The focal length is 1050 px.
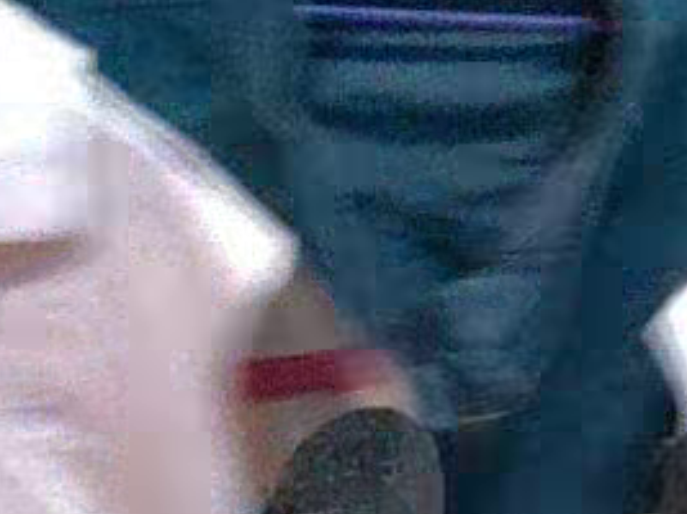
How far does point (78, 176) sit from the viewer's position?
349 millimetres

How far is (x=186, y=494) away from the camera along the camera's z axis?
1.369ft

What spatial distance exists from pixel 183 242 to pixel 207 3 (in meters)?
0.136

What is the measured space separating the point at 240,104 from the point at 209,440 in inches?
5.67

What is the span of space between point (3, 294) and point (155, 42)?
0.440 feet

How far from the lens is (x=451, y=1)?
0.453 meters

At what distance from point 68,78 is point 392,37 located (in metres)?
0.165

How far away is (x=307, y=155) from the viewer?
45.6 centimetres

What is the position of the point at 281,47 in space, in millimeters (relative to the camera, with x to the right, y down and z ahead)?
(-24, -83, 444)

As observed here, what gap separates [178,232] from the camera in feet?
1.163

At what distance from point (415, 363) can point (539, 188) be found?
0.097 m

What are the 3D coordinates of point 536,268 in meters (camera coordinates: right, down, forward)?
(0.086, 0.005, 0.461)

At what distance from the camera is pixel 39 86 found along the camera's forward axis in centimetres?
34.0

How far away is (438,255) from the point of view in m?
0.485

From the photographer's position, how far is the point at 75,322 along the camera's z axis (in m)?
0.389

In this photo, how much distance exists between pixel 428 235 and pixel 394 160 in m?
0.037

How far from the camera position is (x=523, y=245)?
1.537 ft

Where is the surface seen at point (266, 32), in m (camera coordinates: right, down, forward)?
(-0.030, -0.090, 0.445)
